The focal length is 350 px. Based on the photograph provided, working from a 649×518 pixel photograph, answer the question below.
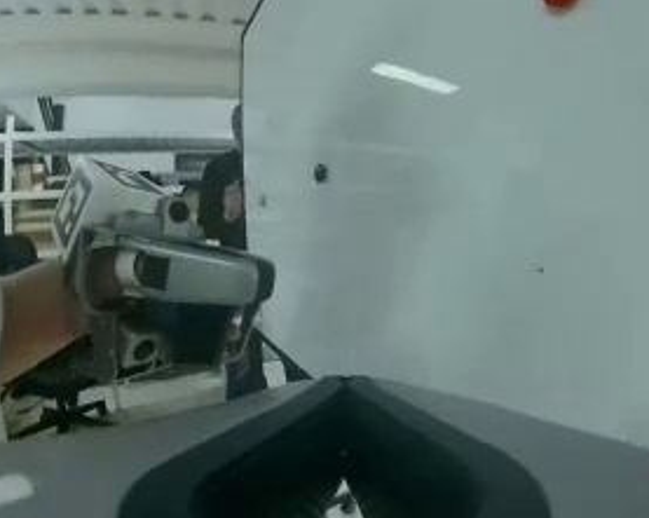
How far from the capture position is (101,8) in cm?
206.2

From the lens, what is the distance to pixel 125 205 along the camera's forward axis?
237 millimetres

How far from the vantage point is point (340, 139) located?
1.567 feet

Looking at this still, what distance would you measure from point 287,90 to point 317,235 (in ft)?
1.003

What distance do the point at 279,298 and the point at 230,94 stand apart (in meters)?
2.839

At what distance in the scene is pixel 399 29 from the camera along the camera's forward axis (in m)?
0.337

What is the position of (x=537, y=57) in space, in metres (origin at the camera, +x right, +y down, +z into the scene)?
(0.157, -0.147, 0.208)

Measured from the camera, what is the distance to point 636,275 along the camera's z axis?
0.570 ft

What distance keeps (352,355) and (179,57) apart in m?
3.059

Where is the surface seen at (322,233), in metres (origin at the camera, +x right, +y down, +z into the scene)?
(-0.004, -0.040, 0.557)

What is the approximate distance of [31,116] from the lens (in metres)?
3.448

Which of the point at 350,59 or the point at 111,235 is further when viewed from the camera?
the point at 350,59

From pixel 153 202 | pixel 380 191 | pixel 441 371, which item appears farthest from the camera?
pixel 380 191

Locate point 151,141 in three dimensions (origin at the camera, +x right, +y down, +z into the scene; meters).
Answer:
(-1.426, -0.918, 2.650)

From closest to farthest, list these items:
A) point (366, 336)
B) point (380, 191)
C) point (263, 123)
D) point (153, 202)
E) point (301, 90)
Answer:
point (153, 202), point (380, 191), point (366, 336), point (301, 90), point (263, 123)

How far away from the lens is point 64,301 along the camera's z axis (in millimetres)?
226

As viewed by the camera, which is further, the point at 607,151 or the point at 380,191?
the point at 380,191

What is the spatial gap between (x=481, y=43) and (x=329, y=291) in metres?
0.405

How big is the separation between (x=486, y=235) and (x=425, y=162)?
101 millimetres

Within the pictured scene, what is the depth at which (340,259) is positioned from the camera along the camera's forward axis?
50.9 cm

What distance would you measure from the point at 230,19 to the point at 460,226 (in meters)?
3.072

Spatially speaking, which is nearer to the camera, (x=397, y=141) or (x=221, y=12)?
(x=397, y=141)

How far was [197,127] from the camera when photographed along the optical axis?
349.0cm
